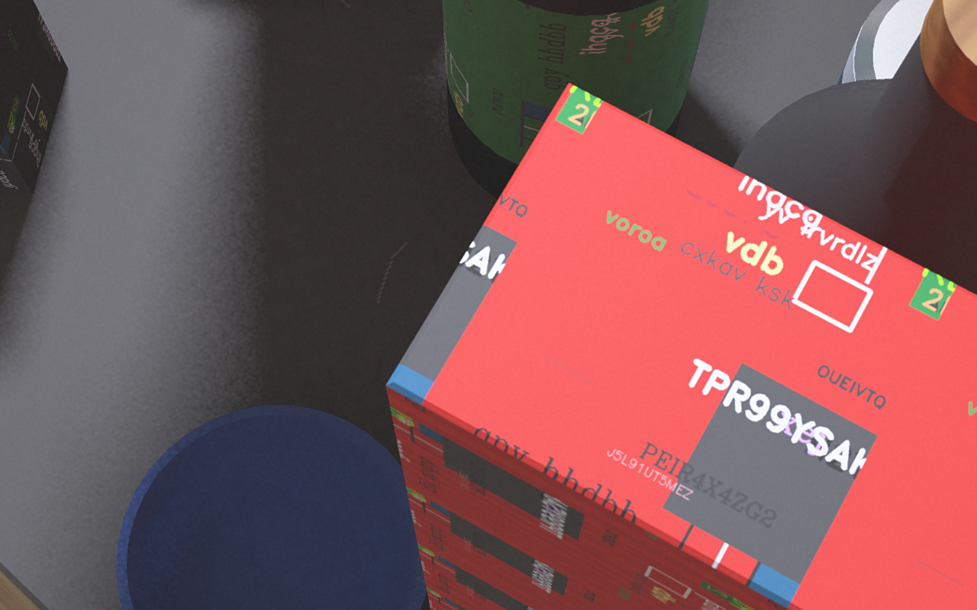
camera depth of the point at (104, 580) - 58.1 centimeters
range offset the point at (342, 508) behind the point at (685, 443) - 32.2 centimeters
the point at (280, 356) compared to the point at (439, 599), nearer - the point at (439, 599)
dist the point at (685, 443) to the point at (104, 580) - 35.9 centimeters
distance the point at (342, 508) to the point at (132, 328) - 9.1 centimeters
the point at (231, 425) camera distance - 56.2 centimeters
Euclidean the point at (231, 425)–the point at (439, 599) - 13.8 centimeters
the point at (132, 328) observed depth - 60.5 centimeters
